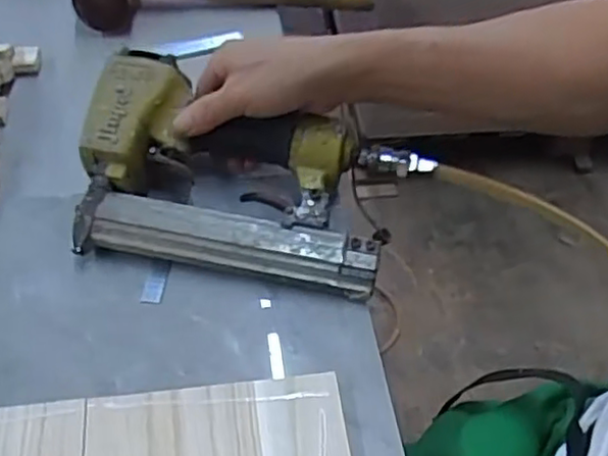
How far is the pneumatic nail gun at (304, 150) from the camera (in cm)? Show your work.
Edges: (86, 111), (437, 166)
True size ~ 25.2 cm
Size in pixels = sqrt((437 - 86)**2 + (166 - 111)**2) = 355 px
Focal length ~ 670 px
Distance from the camera = focal length * true size / size in pixels = 670 * 25.2 / 355 = 47.6 cm
